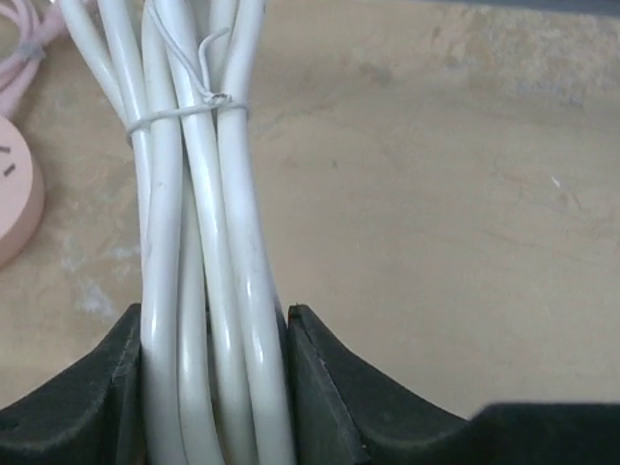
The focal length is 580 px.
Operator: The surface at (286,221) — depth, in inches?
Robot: About 13.8 in.
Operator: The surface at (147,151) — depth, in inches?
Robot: About 4.9 in.
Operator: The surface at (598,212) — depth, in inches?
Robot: About 15.6 in.
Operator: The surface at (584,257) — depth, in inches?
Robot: About 15.0 in.
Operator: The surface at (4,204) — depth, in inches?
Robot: About 11.3 in.
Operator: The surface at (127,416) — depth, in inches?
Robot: About 3.6 in.
